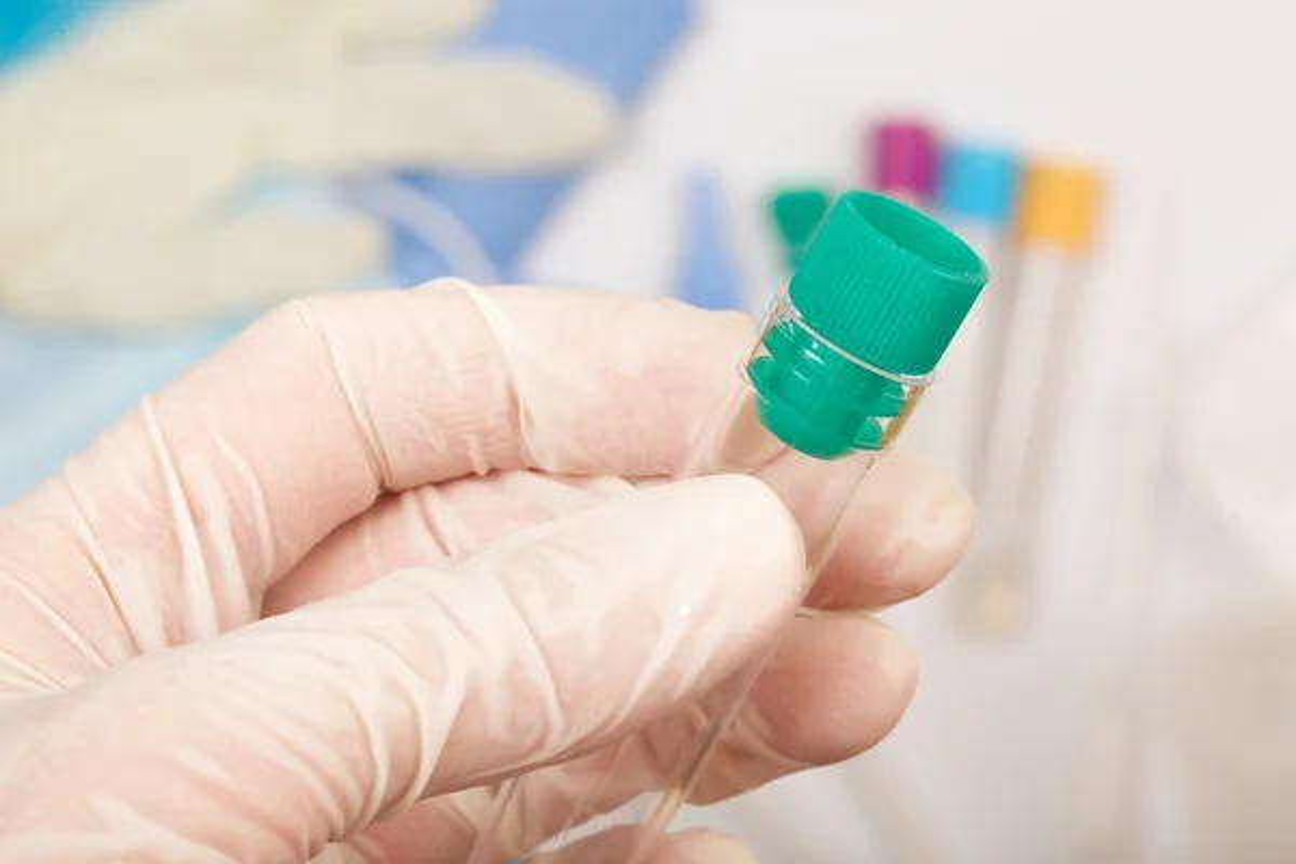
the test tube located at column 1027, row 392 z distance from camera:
14.2 inches
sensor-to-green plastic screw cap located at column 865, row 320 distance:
7.8 inches
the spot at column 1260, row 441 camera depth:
13.5 inches
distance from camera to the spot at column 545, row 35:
15.2 inches
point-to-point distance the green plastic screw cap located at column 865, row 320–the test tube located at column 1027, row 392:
6.7 inches
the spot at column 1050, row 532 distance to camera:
14.6 inches
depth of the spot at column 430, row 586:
8.4 inches
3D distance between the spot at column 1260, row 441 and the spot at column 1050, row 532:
1.7 inches
